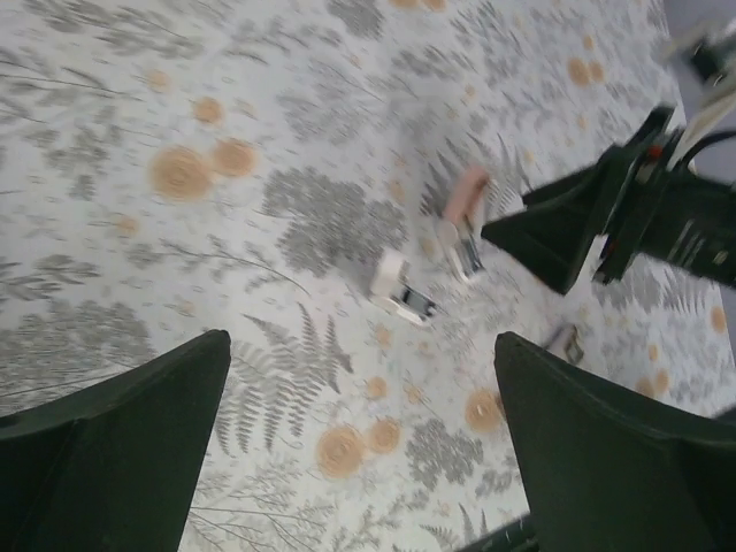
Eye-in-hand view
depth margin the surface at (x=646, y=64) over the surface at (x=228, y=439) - 0.33 meters
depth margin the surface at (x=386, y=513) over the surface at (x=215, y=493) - 0.06 meters
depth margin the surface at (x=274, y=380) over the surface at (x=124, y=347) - 0.04 meters
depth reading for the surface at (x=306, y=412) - 0.34 meters
